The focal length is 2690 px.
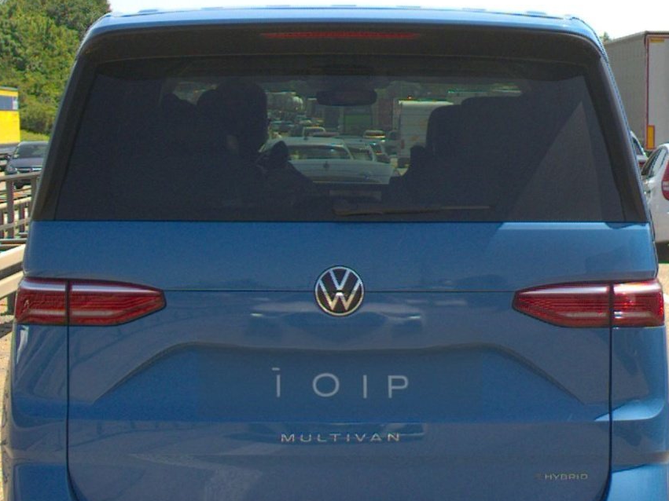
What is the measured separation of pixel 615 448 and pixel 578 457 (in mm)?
100

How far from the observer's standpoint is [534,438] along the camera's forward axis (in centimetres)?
710

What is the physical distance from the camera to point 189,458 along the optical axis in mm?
7089

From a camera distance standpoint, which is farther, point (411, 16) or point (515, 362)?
point (411, 16)

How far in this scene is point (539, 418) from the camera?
711 cm

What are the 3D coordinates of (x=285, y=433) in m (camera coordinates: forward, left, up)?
(7.06, 0.13, -0.47)

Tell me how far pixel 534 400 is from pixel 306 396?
0.60 metres

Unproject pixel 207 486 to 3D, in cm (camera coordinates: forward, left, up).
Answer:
(709, 33, -62)

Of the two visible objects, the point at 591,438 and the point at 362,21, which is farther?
the point at 362,21

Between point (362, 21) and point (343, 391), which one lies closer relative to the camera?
point (343, 391)

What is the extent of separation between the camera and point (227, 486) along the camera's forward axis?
711 centimetres

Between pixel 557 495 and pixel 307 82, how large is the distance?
1.27 metres

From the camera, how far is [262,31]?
724 cm

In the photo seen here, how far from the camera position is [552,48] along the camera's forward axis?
705cm

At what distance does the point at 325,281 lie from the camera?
7.07 m

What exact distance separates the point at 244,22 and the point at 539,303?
1.15 metres

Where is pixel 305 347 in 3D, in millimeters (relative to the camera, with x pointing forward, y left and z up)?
(7102, 76, -254)

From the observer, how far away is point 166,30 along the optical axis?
719 centimetres

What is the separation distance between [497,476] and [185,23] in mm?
1546

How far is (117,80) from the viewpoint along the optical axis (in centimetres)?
713

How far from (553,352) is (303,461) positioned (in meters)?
0.71
